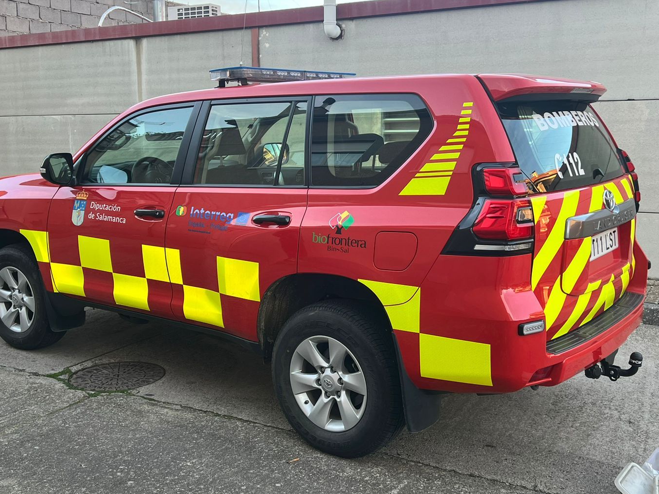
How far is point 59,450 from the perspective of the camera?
373 centimetres

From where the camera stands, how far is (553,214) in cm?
319

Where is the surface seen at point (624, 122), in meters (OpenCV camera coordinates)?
(2.79, -1.18, 7.12)

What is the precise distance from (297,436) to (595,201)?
6.27 ft

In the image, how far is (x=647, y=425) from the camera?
13.4ft

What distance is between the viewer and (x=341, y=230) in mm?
3468

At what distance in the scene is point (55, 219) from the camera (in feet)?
15.9

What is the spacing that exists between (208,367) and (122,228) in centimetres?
117

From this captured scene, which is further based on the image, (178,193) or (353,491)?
(178,193)

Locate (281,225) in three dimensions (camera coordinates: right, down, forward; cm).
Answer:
(-24, -11, 370)

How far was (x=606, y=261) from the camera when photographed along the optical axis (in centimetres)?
371

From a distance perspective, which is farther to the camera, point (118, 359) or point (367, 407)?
point (118, 359)

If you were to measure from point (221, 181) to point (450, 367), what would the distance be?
1.65 meters

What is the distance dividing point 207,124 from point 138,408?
5.47 feet

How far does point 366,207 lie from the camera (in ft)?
11.2

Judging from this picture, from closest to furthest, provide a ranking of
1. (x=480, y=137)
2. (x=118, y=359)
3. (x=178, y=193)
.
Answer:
(x=480, y=137)
(x=178, y=193)
(x=118, y=359)

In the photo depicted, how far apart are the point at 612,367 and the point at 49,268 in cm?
349

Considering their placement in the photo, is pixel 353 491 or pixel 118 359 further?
pixel 118 359

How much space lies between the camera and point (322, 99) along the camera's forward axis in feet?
12.2

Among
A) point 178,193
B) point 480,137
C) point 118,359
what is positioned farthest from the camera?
point 118,359

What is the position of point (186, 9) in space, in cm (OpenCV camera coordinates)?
(-252, -420, 1325)

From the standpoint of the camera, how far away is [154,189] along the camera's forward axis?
4.34 m

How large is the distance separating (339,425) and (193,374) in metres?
1.57
